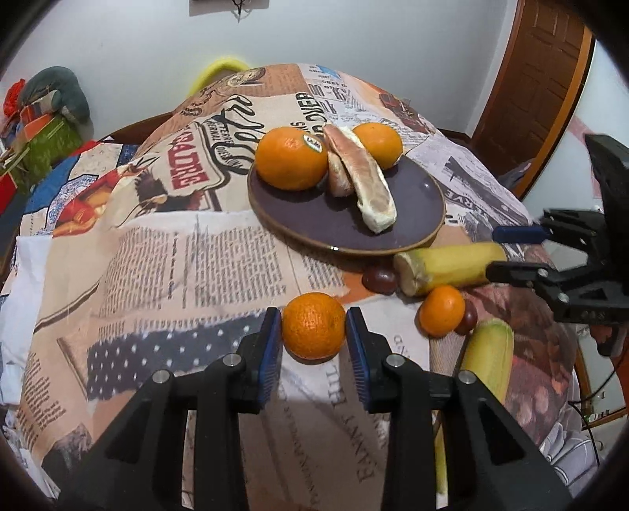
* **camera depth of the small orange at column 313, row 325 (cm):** 10.6
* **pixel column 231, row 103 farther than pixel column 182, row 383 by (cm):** 28.1
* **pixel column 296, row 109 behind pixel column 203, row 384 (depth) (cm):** 31.4
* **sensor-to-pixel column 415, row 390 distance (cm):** 6.2
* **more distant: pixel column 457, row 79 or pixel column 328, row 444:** pixel column 457, row 79
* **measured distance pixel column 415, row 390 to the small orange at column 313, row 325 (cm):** 5.6
